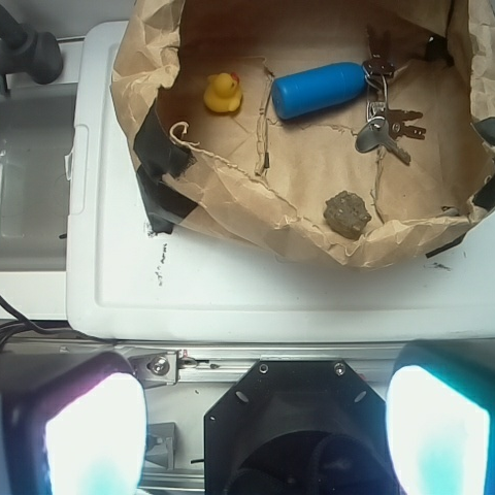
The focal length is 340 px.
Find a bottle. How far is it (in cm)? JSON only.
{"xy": [300, 93], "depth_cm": 26.9}
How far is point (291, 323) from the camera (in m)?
0.285
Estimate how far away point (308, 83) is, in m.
0.270
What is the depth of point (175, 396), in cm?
28.5
